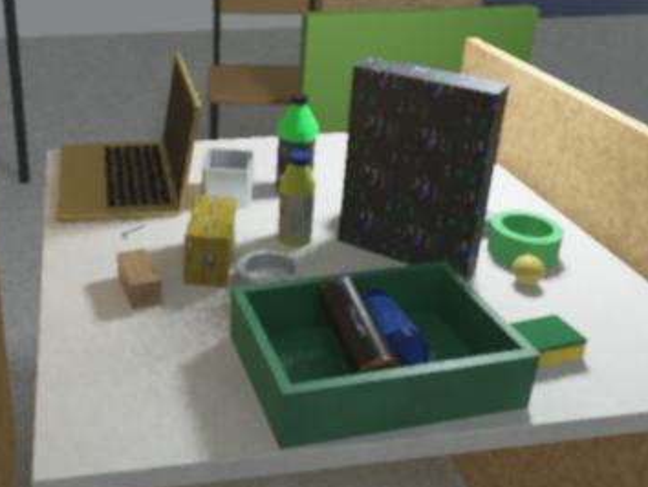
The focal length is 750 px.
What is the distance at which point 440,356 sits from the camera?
1.02 meters

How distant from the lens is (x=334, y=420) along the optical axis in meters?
0.86

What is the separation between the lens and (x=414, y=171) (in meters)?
1.13

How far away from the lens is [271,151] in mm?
1544

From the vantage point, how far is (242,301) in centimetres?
94.6

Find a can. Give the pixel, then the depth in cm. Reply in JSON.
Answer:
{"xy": [356, 326], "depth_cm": 91.2}

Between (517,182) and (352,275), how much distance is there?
1.967 feet

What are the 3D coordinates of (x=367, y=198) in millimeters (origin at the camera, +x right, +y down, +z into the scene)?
(64, -70, 1188)

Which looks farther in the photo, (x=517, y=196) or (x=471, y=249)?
(x=517, y=196)

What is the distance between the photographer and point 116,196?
128.6 cm

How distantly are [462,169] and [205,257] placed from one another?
0.38m

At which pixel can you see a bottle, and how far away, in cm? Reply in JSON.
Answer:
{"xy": [295, 136], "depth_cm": 131.1}

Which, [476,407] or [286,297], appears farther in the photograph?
[286,297]

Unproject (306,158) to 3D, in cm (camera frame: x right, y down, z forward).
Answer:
(-2.6, -13.0, 116.1)

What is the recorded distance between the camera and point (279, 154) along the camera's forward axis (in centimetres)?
134.5

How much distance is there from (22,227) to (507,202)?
74.34 inches

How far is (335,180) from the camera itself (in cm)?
144.6

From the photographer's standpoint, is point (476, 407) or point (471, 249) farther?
point (471, 249)

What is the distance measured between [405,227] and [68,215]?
54.3 centimetres
